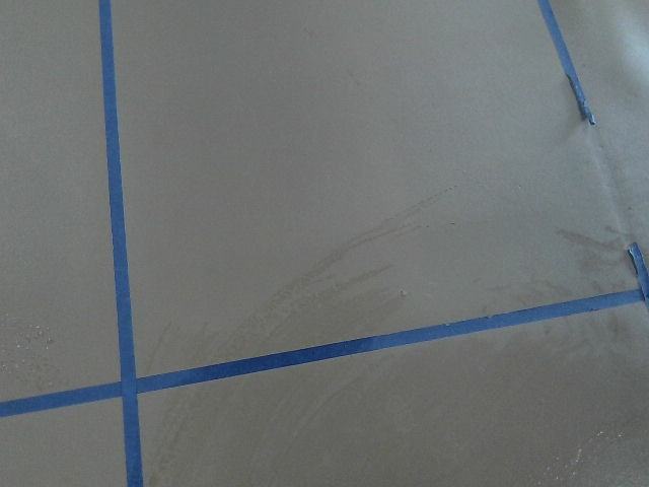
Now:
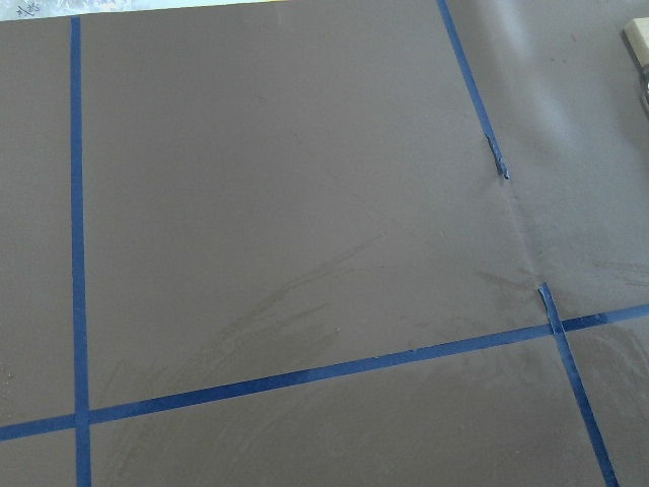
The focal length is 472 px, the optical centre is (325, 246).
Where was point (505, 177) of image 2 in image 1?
[590, 122]
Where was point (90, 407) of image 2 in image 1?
[137, 374]
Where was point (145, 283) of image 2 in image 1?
[191, 240]
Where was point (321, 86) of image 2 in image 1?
[380, 19]
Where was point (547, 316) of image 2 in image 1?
[637, 280]
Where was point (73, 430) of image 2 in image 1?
[120, 399]
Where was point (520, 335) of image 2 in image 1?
[608, 301]
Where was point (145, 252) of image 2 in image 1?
[190, 206]
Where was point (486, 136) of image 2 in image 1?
[567, 76]
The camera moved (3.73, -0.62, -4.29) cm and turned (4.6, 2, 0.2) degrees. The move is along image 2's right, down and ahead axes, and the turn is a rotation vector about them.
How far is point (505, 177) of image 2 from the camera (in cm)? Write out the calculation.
Same point in image 1: (590, 122)
Lens distortion: small
With the camera's turn undone = (590, 122) rotated by (-4.6, -2, -0.2) degrees = (564, 163)
Shift in x = 564 - 505 = 59 px
Pixels from centre = 564 - 325 = 239 px
Depth = (focal length * move right - pixels from centre * move ahead) / shift = (472 * 3.73 - 239 * (-4.29)) / 59 = (1760.56 - (-1025.31)) / 59 = 2785.87 / 59 = 47.2 cm
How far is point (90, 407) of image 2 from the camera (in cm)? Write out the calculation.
Same point in image 1: (137, 374)
Lens distortion: small
With the camera's turn undone = (137, 374) rotated by (-4.6, -2, -0.2) degrees = (113, 419)
Shift in x = 113 - 90 = 23 px
Pixels from centre = 113 - 325 = -212 px
Depth = (focal length * move right - pixels from centre * move ahead) / shift = (472 * 3.73 - (-212) * (-4.29)) / 23 = (1760.56 - 909.48) / 23 = 851.08 / 23 = 37.0 cm
